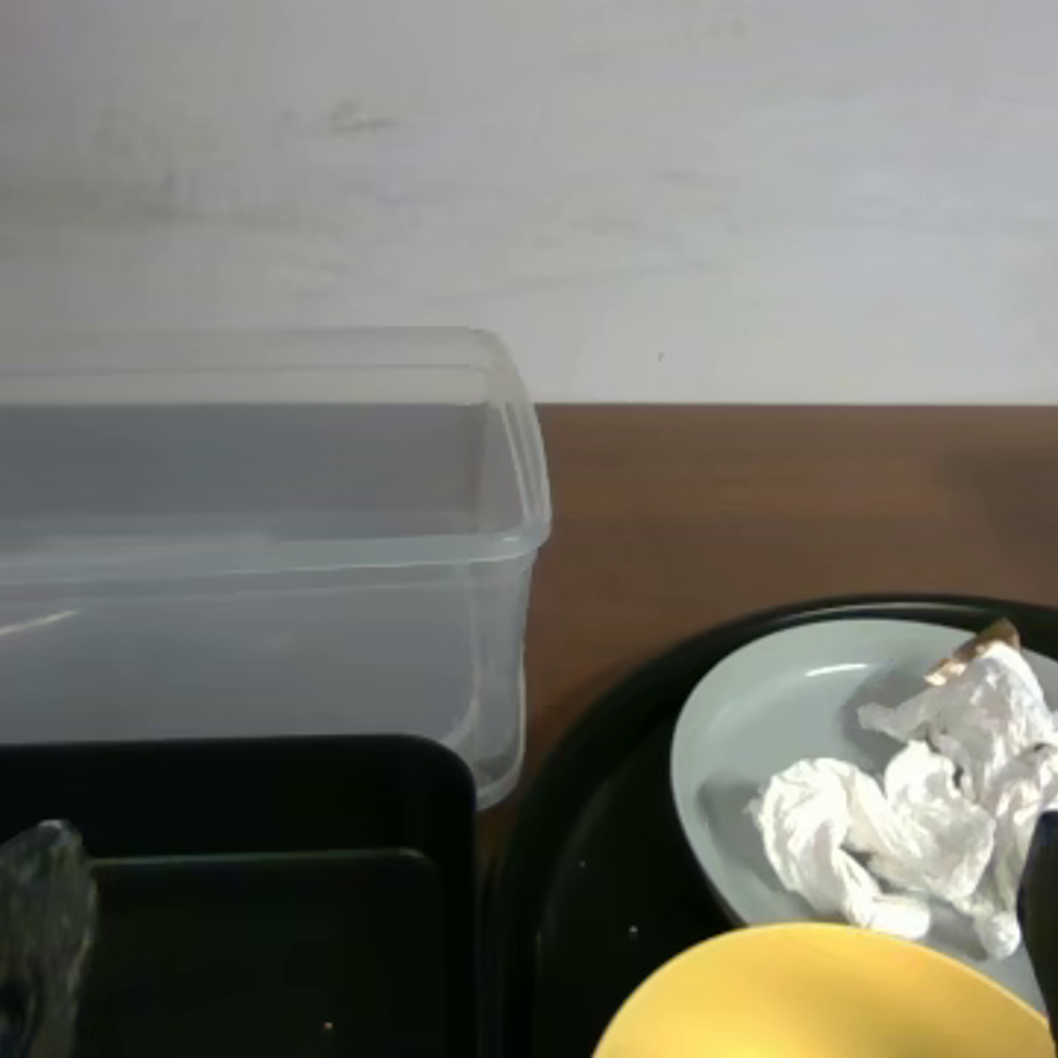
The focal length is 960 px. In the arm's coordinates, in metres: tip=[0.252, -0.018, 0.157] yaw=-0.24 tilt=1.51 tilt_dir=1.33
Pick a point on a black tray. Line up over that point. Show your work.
Black tray: at (216, 856)
Where the gripper would land: below the image
Error right in the image ≈ -0.101 m
Error up in the image ≈ 0.142 m
Image right, in the arm's axes = (cos(yaw), sin(yaw)) = (cos(-0.24), sin(-0.24)) = (0.971, -0.238)
Image up, in the arm's axes = (-sin(yaw), cos(yaw)) = (0.238, 0.971)
Move = error right × image right + error up × image up = -0.101 × (0.971, -0.238) + 0.142 × (0.238, 0.971) = (-0.064, 0.162) m
Target = tip + move = (0.252, -0.018) + (-0.064, 0.162) = (0.188, 0.144) m
Distance to move = √((-0.064)² + 0.162²) = 0.174 m
Lined up to begin with (within 0.02 m)? 0.174 ≥ 0.02, so no
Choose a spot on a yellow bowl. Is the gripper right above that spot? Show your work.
Yellow bowl: at (830, 1003)
Where the gripper would land: below the image
Error right in the image ≈ 0.072 m
Error up in the image ≈ 0.076 m
Image right, in the arm's axes = (cos(yaw), sin(yaw)) = (cos(-0.24), sin(-0.24)) = (0.971, -0.238)
Image up, in the arm's axes = (-sin(yaw), cos(yaw)) = (0.238, 0.971)
Move = error right × image right + error up × image up = 0.072 × (0.971, -0.238) + 0.076 × (0.238, 0.971) = (0.088, 0.057) m
Target = tip + move = (0.252, -0.018) + (0.088, 0.057) = (0.340, 0.039) m
Distance to move = √(0.088² + 0.057²) = 0.105 m
Lined up (within 0.02 m)? 0.105 ≥ 0.02, so no
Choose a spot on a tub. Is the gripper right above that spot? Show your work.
Tub: at (157, 559)
Where the gripper would land: below the image
Error right in the image ≈ -0.107 m
Error up in the image ≈ 0.155 m
Image right, in the arm's axes = (cos(yaw), sin(yaw)) = (cos(-0.24), sin(-0.24)) = (0.971, -0.238)
Image up, in the arm's axes = (-sin(yaw), cos(yaw)) = (0.238, 0.971)
Move = error right × image right + error up × image up = -0.107 × (0.971, -0.238) + 0.155 × (0.238, 0.971) = (-0.067, 0.176) m
Target = tip + move = (0.252, -0.018) + (-0.067, 0.176) = (0.185, 0.158) m
Distance to move = √((-0.067)² + 0.176²) = 0.188 m
Lined up (within 0.02 m)? 0.188 ≥ 0.02, so no
